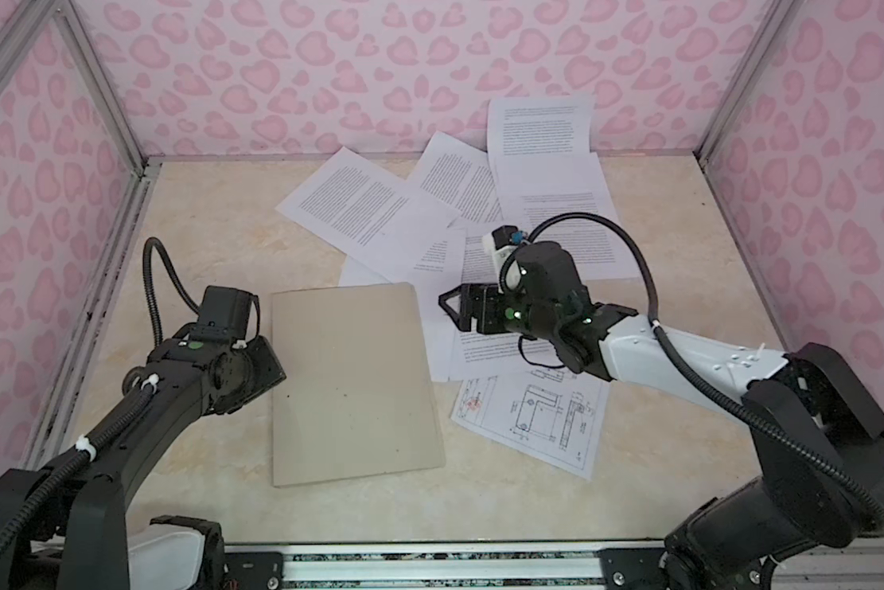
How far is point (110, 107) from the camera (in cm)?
114.3
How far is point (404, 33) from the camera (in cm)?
106.1
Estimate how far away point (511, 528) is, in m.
0.797
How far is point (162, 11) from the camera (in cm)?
101.3
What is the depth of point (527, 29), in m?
1.052
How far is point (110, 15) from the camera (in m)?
1.023
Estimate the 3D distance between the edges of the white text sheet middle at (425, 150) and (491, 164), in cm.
14.0
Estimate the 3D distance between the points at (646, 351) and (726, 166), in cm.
78.0
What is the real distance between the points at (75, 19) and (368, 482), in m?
0.877
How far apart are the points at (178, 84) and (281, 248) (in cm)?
37.1
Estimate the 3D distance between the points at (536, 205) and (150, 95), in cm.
77.6
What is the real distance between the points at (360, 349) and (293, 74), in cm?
52.1
